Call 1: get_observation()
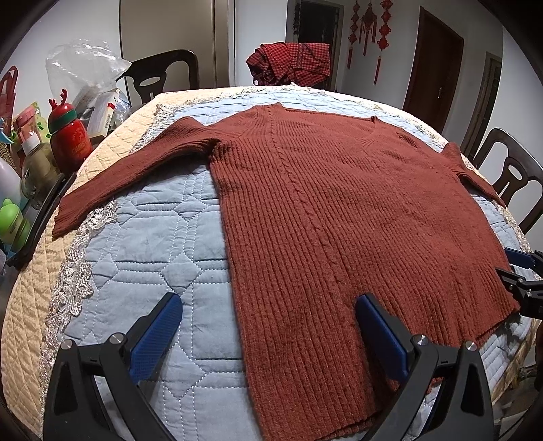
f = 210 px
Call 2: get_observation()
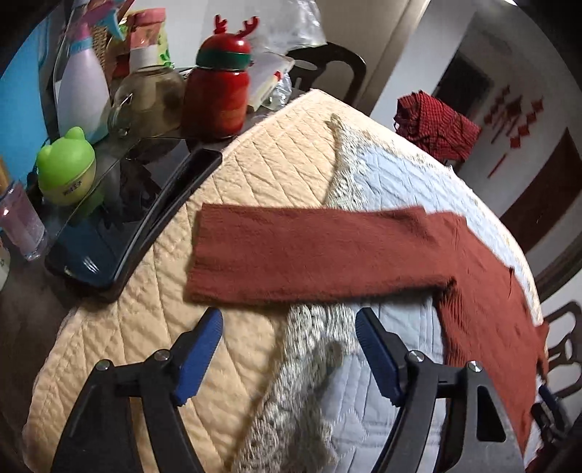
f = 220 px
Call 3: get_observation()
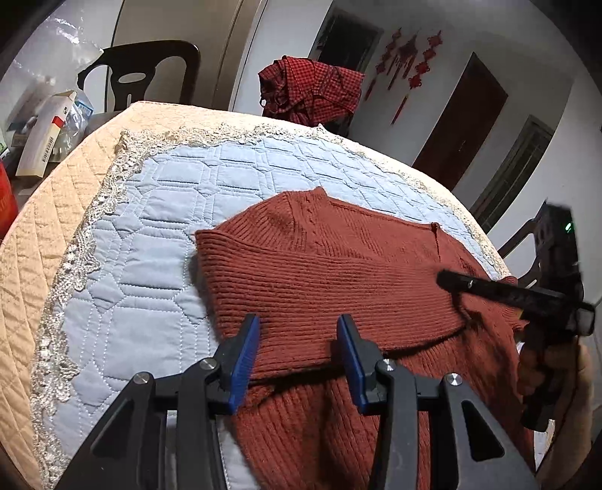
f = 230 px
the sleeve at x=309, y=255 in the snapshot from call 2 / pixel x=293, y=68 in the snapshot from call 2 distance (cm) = 72.5
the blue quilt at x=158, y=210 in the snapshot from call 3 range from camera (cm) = 16.5
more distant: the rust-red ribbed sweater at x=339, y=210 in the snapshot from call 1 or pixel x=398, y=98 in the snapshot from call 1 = pixel x=398, y=98 in the snapshot from call 1
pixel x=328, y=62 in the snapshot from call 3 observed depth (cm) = 238.9
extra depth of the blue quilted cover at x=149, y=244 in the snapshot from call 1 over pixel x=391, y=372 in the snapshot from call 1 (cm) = 7.1
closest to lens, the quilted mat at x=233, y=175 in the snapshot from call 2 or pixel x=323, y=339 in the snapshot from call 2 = pixel x=323, y=339 in the snapshot from call 2
